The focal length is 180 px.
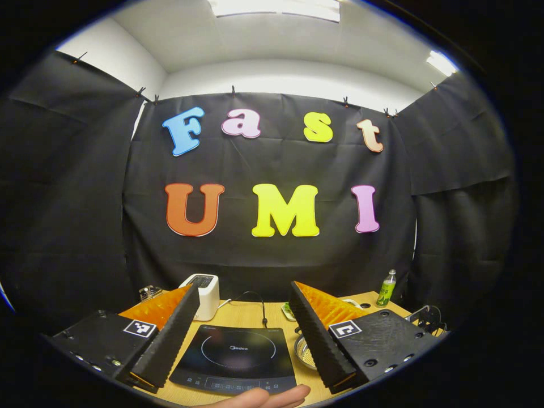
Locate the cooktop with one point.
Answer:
(234, 358)

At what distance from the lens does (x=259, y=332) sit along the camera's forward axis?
1.471 feet

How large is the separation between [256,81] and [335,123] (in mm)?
948

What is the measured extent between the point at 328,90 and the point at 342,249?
1.47m

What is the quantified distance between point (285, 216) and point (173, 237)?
1.972ft

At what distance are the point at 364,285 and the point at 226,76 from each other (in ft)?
7.81

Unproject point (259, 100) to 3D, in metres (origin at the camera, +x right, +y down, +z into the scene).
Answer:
(-0.063, -0.803, 1.051)

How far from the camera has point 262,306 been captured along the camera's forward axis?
712 mm

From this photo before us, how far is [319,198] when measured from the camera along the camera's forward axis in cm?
97.6

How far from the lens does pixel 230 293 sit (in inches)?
31.91

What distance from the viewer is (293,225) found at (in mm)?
934

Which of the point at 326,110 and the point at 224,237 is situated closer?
the point at 224,237

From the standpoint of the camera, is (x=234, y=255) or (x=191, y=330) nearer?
(x=191, y=330)

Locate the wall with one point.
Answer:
(58,198)

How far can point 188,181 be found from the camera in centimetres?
89.6

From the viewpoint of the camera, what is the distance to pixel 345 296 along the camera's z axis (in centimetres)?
84.5

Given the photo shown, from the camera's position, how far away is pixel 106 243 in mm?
607

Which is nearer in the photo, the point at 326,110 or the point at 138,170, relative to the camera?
the point at 138,170

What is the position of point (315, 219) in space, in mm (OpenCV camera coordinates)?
(239, 91, 956)
